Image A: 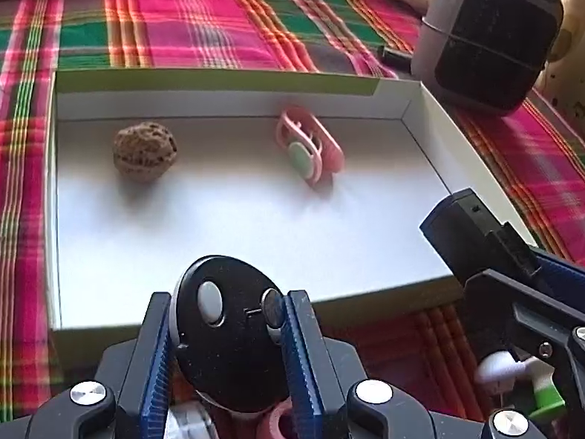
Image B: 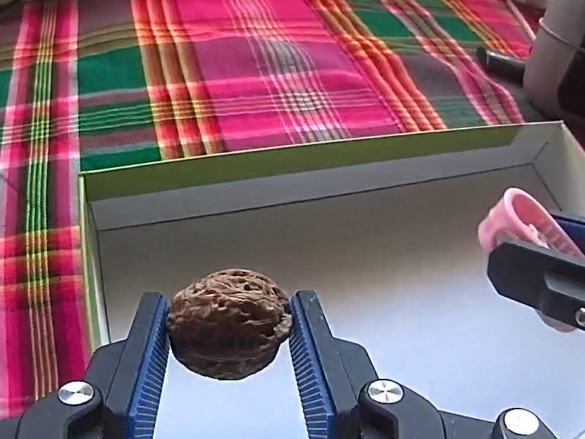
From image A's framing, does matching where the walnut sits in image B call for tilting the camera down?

no

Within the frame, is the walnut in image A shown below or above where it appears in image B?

above

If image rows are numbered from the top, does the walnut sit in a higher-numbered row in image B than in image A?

yes

